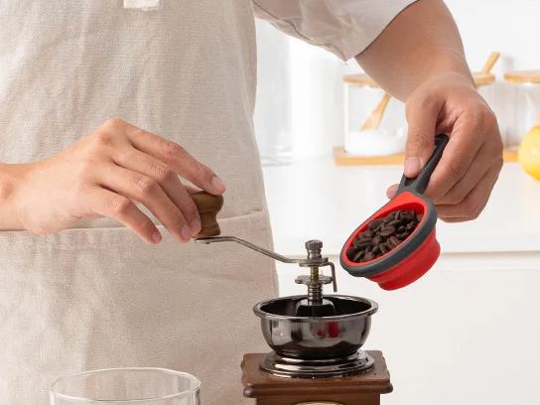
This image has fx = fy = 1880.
Q1. Tell me how far into the scene the manual coffee grinder sits, measured from the camera. Tell me briefly.
A1. Estimated at 4.2 ft.

Q2. The measuring cup with coffee beans near x=397, y=233 or the point at x=111, y=24: which one is nearer the camera? Answer in a sentence.
A2. The measuring cup with coffee beans near x=397, y=233 is in front.

Q3. From where this photo was taken, how far away is the point at x=375, y=10? Tell me briefly.
A3. Close to 5.3 ft.

Q4. Depth of the point at x=485, y=155 from the viewer? Answer in a sentence.
A4. It's roughly 4.7 ft from the lens.

Q5. distance camera the point at x=421, y=253
Answer in a sentence.
A5. It's 4.1 ft away.

Q6. I'd like to know the distance between the point at x=485, y=155 and the measuring cup with coffee beans near x=397, y=233. Answer in a sentence.
A6. That's roughly 0.6 ft.

